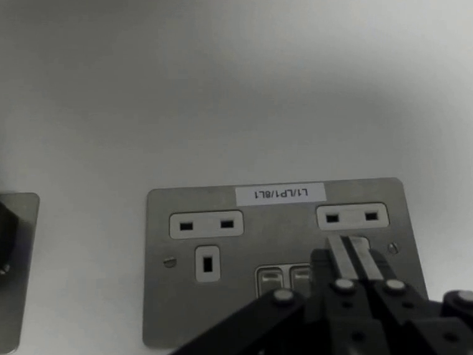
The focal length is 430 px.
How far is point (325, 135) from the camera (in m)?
0.26
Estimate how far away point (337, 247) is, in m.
0.15
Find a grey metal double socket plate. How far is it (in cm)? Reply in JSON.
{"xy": [185, 302], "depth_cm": 21.7}
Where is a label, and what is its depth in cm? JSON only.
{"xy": [280, 194], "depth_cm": 24.3}
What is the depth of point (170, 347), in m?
0.21
